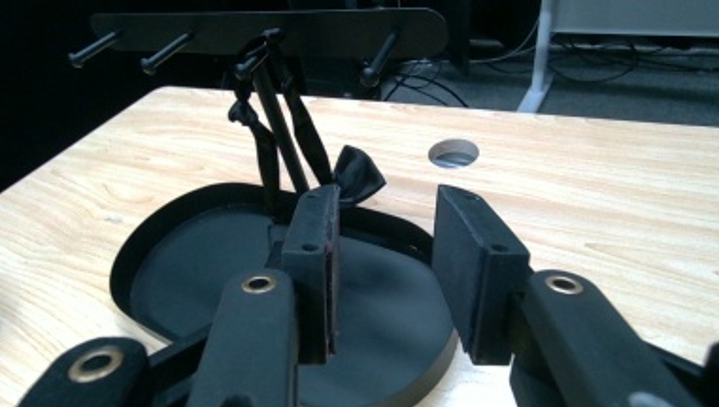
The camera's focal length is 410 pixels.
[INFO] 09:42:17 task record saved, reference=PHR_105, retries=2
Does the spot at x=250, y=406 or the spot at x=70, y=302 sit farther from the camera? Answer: the spot at x=70, y=302
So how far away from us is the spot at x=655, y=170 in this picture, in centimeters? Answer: 34.5 cm
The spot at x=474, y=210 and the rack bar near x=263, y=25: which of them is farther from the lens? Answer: the rack bar near x=263, y=25
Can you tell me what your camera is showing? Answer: My open gripper is facing a black rack with pegs and a tray-like base, with a black bow tie hanging from it, on a wooden table.
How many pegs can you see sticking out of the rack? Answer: I can see four pegs on the rack.
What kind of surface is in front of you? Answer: A light wood-grain tabletop
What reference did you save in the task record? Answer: PHR_105
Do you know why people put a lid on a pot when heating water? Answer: A lid traps the heat and steam, so the water boils sooner.
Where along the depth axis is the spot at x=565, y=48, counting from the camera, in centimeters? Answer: 176.2 cm
